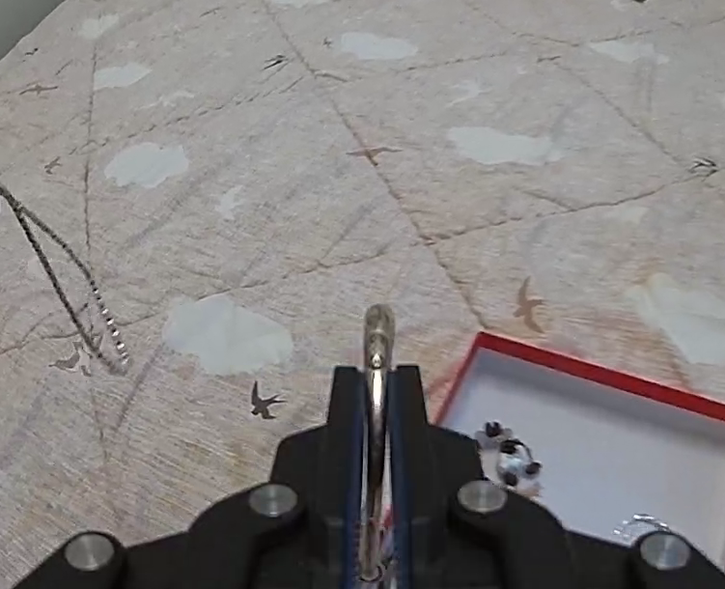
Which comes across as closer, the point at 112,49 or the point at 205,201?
the point at 205,201

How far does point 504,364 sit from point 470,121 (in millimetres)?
327

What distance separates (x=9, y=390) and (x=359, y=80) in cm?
51.5

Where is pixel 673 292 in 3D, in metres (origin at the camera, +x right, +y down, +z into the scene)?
(0.244, 0.003, 0.424)

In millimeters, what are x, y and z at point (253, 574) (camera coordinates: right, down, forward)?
(-14, 36, 70)

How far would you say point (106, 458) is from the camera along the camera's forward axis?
1.225 ft

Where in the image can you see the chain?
[76, 288]

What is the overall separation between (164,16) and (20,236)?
0.538 m

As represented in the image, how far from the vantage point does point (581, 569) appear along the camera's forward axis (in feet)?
0.226

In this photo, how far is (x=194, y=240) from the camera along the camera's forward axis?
508 millimetres

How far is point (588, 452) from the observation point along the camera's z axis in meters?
0.351

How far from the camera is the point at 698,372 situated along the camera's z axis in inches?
14.60

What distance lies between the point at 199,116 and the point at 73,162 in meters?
0.158

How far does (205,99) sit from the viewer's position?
676mm

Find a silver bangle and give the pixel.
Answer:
(377, 341)

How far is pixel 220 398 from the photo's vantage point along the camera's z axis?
40.0 centimetres

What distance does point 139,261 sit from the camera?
0.496 m

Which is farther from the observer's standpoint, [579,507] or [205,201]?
[205,201]

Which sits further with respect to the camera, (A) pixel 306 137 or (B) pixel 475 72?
(B) pixel 475 72
